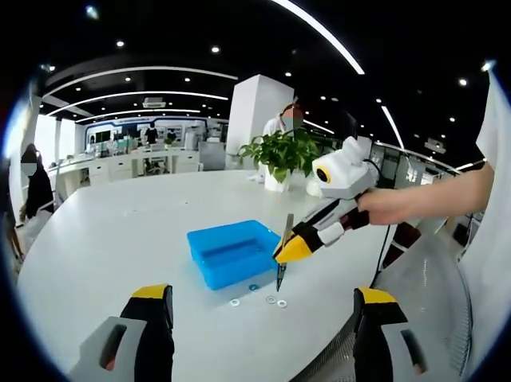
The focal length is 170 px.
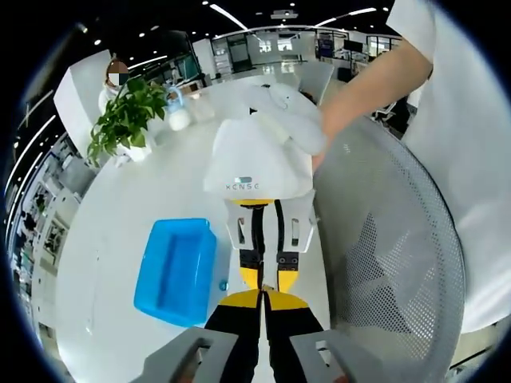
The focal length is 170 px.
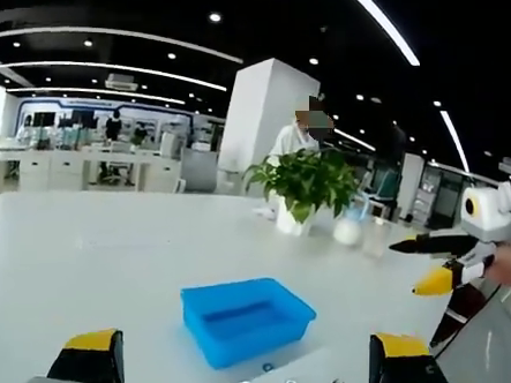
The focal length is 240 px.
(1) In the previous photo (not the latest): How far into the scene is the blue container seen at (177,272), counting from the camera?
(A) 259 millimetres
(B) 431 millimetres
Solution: (A) 259 millimetres
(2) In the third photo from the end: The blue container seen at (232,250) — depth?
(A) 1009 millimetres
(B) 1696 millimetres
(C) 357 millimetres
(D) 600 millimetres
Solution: (C) 357 millimetres
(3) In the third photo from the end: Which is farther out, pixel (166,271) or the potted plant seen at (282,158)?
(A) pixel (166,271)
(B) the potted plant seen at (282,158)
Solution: (B) the potted plant seen at (282,158)
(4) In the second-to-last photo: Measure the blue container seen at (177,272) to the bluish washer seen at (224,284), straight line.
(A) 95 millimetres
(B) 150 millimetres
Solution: (A) 95 millimetres
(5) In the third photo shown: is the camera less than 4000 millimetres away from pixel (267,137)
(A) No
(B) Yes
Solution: (B) Yes
